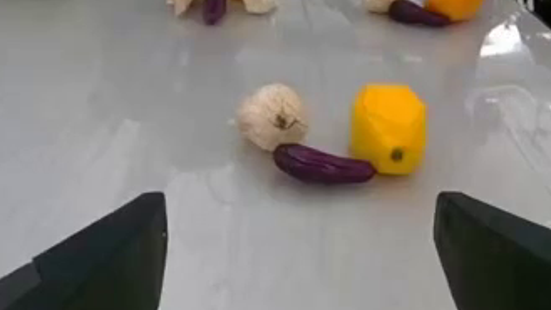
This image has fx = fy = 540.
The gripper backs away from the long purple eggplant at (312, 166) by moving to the left.
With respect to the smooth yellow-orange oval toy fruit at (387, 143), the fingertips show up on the left side of the frame.
